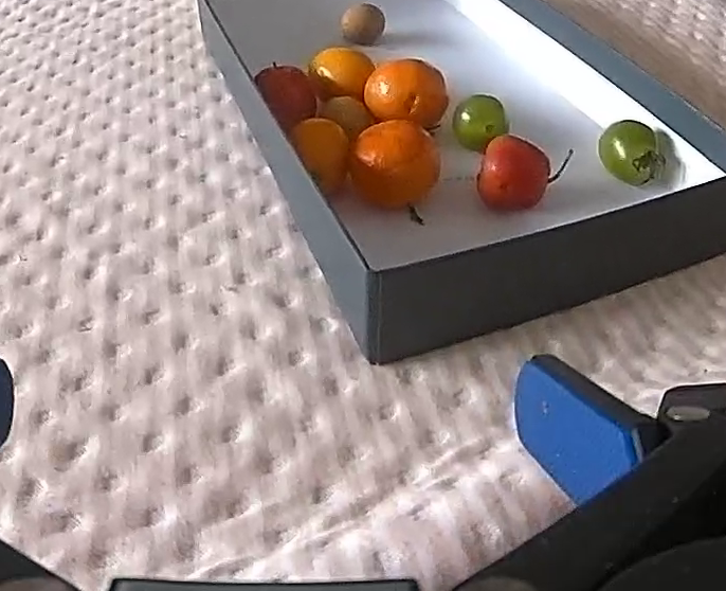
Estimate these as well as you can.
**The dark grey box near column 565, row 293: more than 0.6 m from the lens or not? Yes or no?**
no

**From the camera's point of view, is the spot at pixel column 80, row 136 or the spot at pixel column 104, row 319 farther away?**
the spot at pixel column 80, row 136

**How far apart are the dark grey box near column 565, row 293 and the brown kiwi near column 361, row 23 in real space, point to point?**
0.238 m

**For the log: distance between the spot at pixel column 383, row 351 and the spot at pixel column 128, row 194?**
0.155 m

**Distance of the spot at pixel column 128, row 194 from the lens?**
0.350 m

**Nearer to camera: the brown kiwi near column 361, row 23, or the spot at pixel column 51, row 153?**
the spot at pixel column 51, row 153

